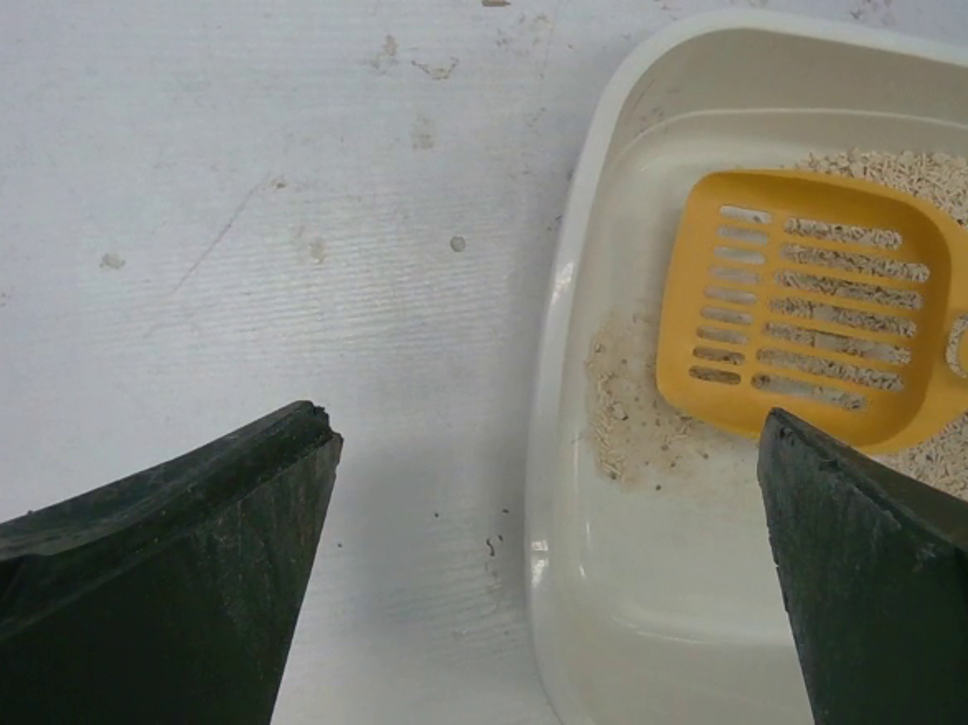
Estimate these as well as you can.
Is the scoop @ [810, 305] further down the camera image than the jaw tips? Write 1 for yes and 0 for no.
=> 0
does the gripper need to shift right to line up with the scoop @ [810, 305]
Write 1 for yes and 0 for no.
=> 1
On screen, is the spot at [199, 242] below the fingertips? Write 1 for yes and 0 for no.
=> 0
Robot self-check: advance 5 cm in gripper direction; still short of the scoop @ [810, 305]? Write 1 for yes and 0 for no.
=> 1
